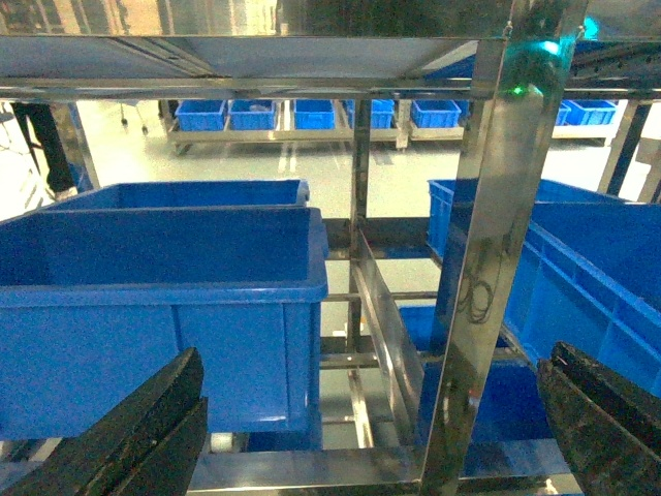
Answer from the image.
**Question:** Is the point at (302, 392) at less than 0.6 metres from the camera?
[A] No
[B] Yes
**Answer:** B

**Question:** Looking at this photo, is the point at (346, 231) farther from the camera than the point at (641, 467)?
[A] No
[B] Yes
**Answer:** B

**Question:** Report the depth value at the point at (347, 229).
[A] 4.36 metres
[B] 8.77 metres
[C] 2.17 metres
[D] 1.08 metres
**Answer:** D

**Question:** Find the distance between the point at (258, 299) and the camera.
[A] 0.18 metres
[B] 0.74 metres
[C] 0.36 metres
**Answer:** C

**Question:** how far away is the point at (637, 429) from the camera in this shot
[A] 0.02 metres
[B] 0.01 metres
[C] 0.07 metres
[D] 0.04 metres
**Answer:** C

**Question:** How far does the camera sit from the point at (262, 373)?
[A] 0.09 metres
[B] 0.19 metres
[C] 0.42 metres
[D] 0.91 metres
**Answer:** C

